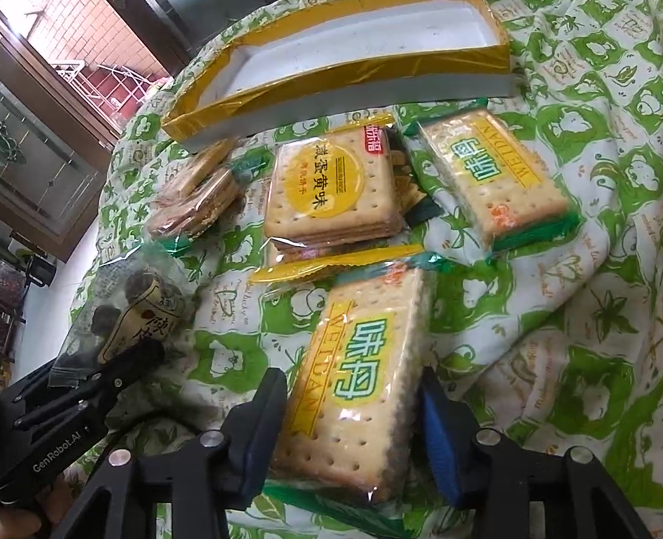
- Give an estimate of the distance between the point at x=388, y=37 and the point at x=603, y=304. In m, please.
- 0.298 metres
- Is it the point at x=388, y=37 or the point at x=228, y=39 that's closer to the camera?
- the point at x=388, y=37
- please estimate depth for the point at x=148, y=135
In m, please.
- 0.329 metres
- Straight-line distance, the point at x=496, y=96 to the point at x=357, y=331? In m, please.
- 0.186 metres
